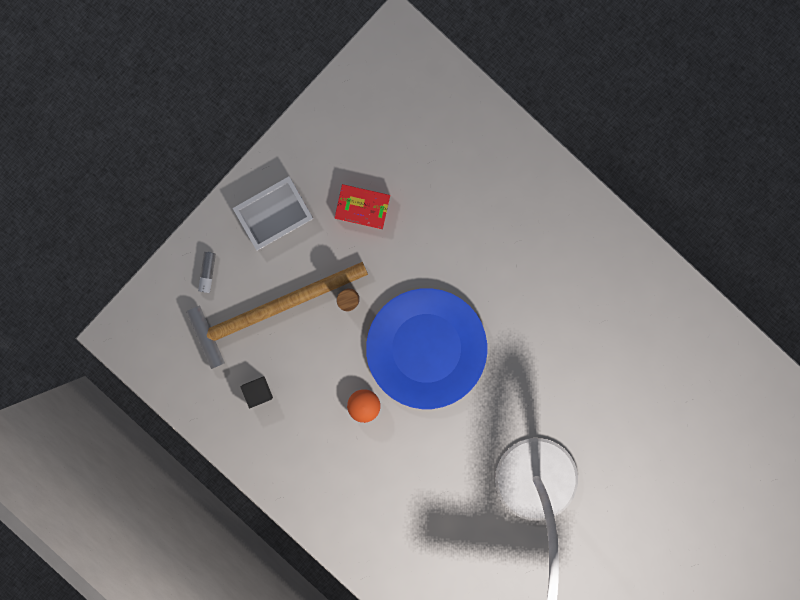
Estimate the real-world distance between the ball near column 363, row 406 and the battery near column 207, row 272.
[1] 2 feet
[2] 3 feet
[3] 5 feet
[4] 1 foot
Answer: 4
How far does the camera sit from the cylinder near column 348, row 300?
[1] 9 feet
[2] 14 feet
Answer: 1
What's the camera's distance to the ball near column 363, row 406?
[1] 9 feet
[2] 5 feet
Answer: 1
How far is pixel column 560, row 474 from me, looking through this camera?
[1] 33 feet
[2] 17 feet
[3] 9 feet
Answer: 3
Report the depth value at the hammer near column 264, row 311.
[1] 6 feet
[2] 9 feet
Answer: 2
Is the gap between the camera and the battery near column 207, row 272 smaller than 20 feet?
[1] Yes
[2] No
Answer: 1
